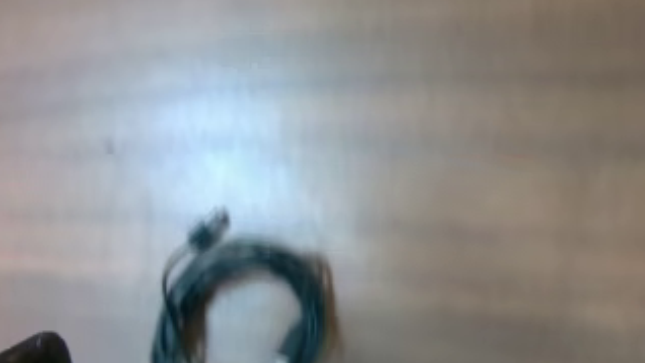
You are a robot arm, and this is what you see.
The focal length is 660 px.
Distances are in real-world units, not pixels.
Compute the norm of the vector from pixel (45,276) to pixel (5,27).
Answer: 25.3 cm
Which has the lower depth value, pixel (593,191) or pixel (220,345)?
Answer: pixel (593,191)
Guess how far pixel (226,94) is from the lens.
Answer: 53.7 cm
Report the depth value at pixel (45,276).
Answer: 60.1 cm
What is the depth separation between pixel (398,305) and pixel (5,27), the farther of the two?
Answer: 21.7 cm
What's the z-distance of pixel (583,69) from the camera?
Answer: 40.9 cm
